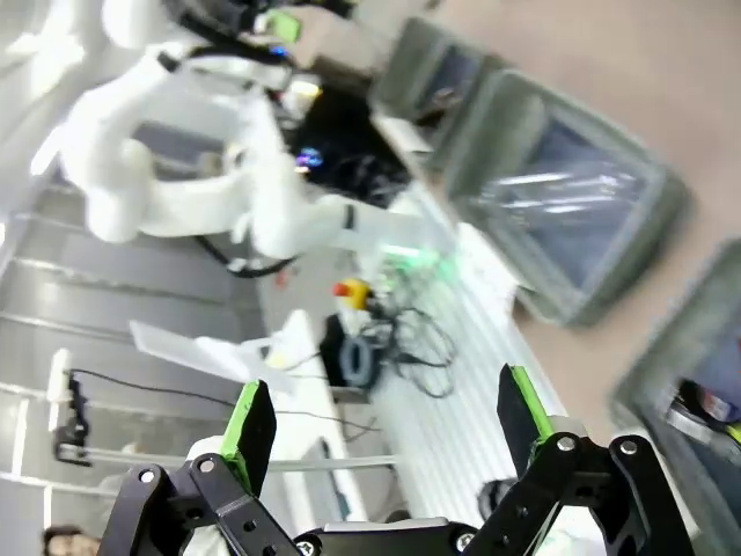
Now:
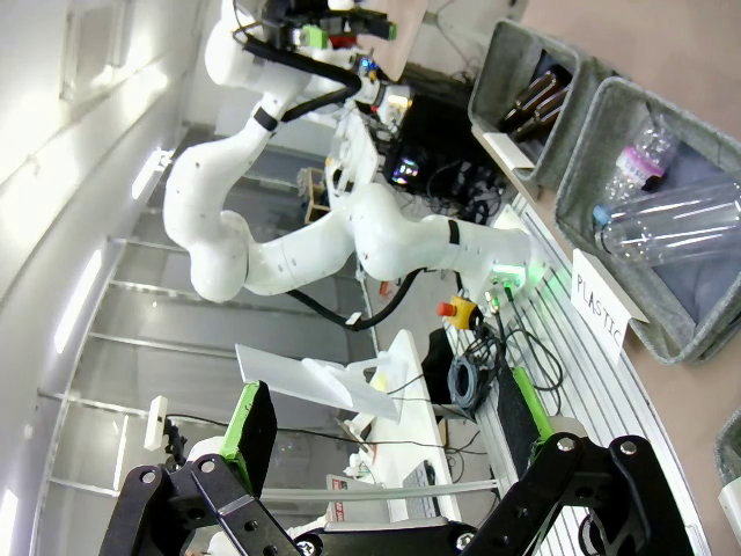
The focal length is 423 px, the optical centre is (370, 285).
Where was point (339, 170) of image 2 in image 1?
[240, 153]
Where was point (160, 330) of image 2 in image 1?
[57, 311]
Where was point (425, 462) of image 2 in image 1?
[321, 438]
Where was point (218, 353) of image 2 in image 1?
[112, 336]
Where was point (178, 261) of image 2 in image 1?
[77, 241]
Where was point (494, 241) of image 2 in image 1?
[390, 223]
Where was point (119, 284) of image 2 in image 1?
[20, 261]
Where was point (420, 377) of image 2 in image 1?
[317, 355]
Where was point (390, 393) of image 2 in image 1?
[286, 370]
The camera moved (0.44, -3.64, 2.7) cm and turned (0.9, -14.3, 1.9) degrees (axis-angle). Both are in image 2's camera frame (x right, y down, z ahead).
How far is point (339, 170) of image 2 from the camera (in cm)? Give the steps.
In image 1: (240, 153)
Lens distortion: too large to triangulate
Estimated depth ≈ 243.0 cm
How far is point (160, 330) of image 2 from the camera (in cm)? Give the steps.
In image 1: (57, 311)
Lens distortion: too large to triangulate
Estimated depth ≈ 347.4 cm
